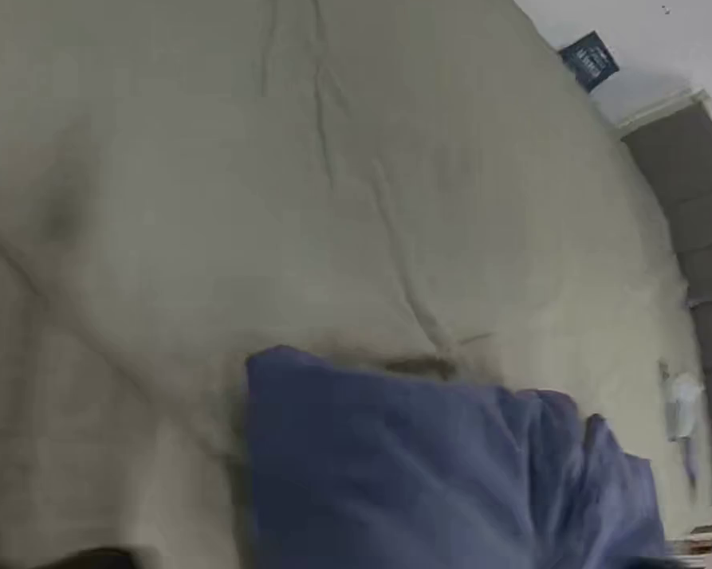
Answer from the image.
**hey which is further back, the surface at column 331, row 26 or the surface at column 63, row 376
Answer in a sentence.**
Checking the surface at column 331, row 26 against the surface at column 63, row 376, the farther from the camera turns out to be the surface at column 331, row 26.

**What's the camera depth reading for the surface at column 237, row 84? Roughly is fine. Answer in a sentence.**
From the lens, the surface at column 237, row 84 is about 20 centimetres away.

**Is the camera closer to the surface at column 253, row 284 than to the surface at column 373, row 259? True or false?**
True

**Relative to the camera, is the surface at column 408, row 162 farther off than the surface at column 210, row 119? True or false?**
True

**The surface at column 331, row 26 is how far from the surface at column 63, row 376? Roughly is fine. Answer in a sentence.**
Going straight from the surface at column 63, row 376 to the surface at column 331, row 26 covers 26 centimetres.

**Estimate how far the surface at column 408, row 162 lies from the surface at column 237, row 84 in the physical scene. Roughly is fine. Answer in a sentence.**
The distance from the surface at column 237, row 84 to the surface at column 408, row 162 is 12 centimetres.

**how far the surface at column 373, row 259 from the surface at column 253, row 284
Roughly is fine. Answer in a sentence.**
A straight line from the surface at column 373, row 259 to the surface at column 253, row 284 would be 7 centimetres long.

